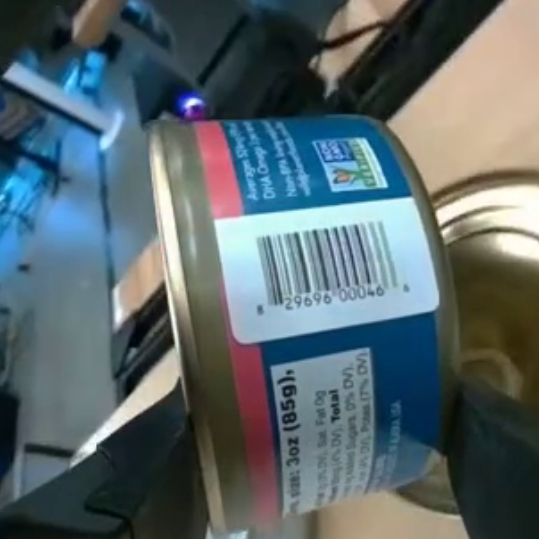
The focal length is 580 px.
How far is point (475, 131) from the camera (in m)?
0.210
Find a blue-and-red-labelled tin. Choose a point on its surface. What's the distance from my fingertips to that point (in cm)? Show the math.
Where the fingertips would meet: pixel (326, 404), depth ≈ 11.0 cm
Blue-and-red-labelled tin: pixel (309, 268), depth ≈ 7.9 cm
Ahead = object depth - fingertip depth = 7.9 - 11.0 = -3.1 cm
Right of the fingertips ≈ -0.5 cm
Down from the fingertips ≈ -2.4 cm
Straight-line distance = √(ahead² + right² + down²) = √((-3.1)² + (-0.5)² + (-2.4)²) = 4.0 cm
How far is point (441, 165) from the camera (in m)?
0.219
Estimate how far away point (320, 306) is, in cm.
7.8
